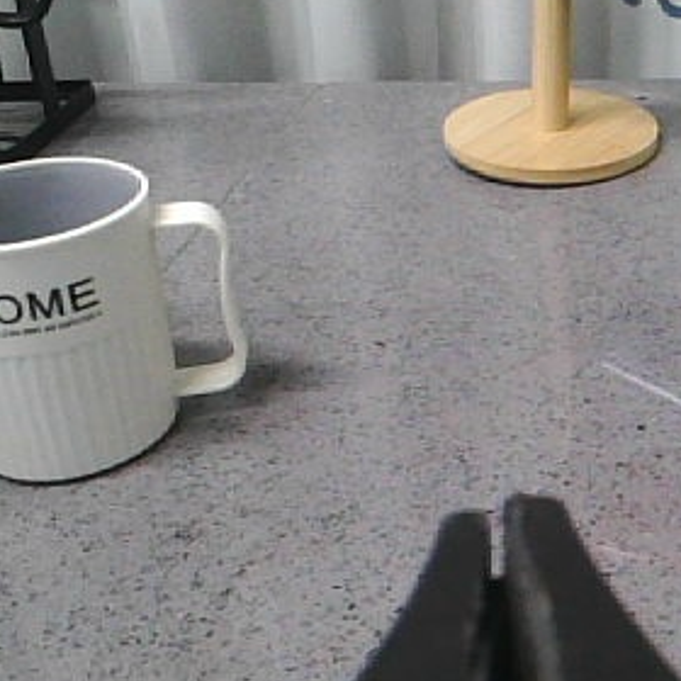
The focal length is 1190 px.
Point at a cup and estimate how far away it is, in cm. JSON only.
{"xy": [49, 327], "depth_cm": 40.2}
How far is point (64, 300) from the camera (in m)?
0.401
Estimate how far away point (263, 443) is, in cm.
44.7
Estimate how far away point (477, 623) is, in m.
0.091
